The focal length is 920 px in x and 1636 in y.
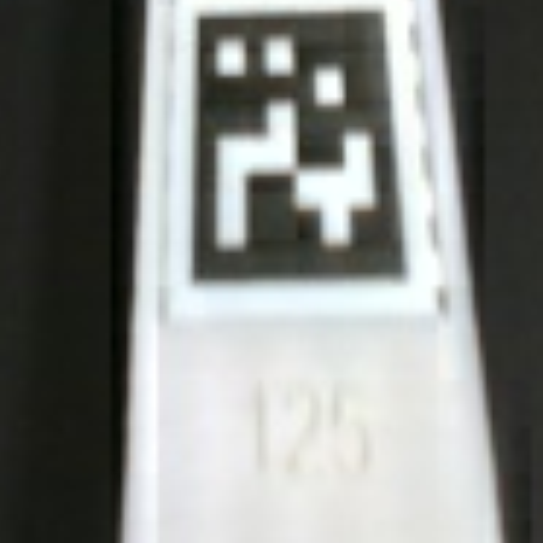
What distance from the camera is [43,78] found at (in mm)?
133

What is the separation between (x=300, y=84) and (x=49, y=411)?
0.04 meters

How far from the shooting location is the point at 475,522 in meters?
0.08

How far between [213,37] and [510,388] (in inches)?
1.88

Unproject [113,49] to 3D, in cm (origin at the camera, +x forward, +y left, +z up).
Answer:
(13.6, 2.4, 1.9)

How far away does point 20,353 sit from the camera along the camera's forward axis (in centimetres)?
11.7

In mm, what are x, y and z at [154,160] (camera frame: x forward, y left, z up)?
(89, 11, 6)

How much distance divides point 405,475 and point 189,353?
19mm

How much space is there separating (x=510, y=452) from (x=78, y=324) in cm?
5.5

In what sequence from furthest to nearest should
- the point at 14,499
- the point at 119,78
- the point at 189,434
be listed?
the point at 119,78
the point at 14,499
the point at 189,434

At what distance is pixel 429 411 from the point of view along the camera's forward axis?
0.260 ft

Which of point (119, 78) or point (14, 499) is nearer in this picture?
point (14, 499)

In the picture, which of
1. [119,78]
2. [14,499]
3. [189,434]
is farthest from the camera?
[119,78]

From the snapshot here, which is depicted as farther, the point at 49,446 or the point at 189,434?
the point at 49,446

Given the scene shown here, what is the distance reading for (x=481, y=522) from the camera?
7.6cm

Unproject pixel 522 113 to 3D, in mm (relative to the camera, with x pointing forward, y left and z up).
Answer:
(134, -36, 13)

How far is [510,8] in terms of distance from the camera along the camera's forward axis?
14.1cm

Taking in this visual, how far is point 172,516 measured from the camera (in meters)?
0.07

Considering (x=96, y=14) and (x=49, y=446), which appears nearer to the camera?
(x=49, y=446)

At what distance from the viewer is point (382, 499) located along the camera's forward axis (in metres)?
0.08

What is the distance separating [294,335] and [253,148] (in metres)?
0.01

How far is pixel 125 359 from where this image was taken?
117 millimetres
